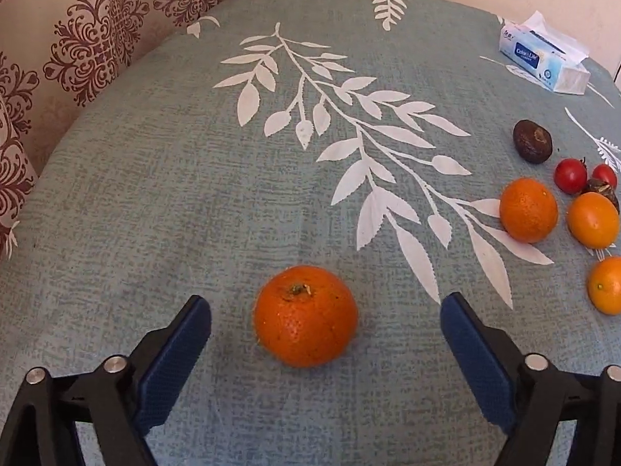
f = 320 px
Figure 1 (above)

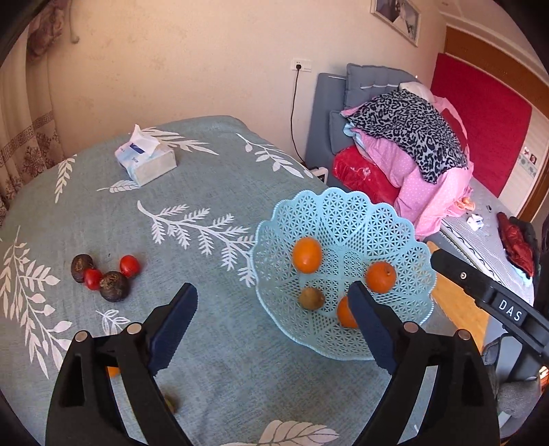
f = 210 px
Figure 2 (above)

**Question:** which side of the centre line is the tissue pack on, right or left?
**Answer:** Left.

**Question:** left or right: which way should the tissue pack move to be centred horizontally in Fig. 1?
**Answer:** Left.

